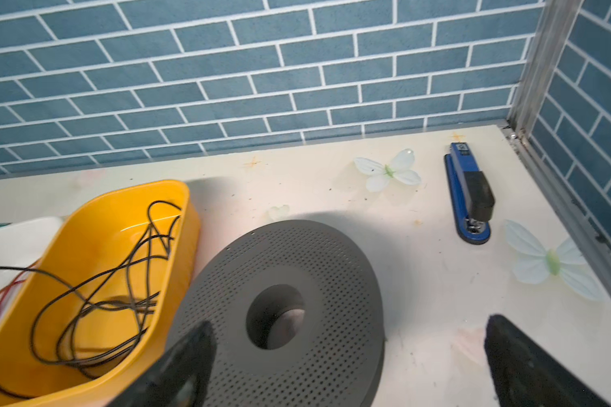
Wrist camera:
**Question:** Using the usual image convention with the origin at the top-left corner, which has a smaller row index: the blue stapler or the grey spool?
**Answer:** The blue stapler

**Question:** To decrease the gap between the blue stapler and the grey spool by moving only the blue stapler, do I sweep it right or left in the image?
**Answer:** Left

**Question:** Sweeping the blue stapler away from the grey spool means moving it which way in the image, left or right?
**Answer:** Right

